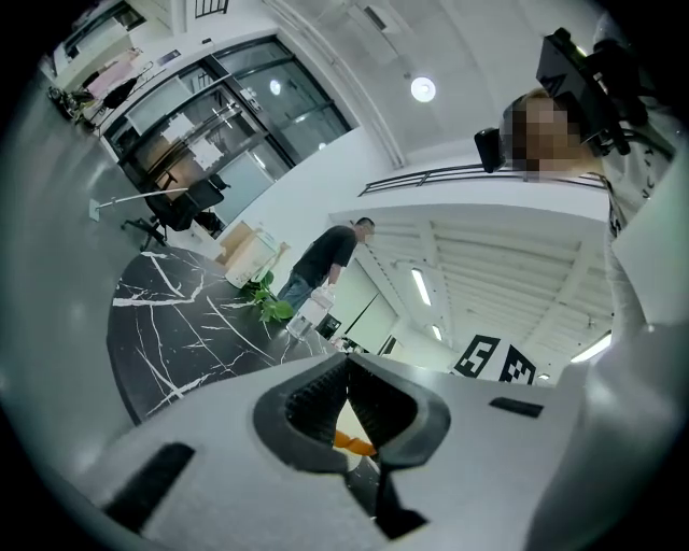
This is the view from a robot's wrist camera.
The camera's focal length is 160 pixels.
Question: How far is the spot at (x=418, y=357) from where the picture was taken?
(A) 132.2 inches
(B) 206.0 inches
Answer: B

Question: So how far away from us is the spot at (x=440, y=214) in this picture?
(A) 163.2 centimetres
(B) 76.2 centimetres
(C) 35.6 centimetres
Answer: A

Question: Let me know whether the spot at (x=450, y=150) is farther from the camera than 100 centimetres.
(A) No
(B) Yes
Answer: B

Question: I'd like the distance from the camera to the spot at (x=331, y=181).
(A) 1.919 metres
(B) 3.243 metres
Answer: B

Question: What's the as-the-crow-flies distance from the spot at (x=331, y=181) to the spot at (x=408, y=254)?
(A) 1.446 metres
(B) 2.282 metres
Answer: B

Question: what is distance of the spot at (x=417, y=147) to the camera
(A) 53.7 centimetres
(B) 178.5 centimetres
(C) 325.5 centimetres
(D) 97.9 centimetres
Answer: C

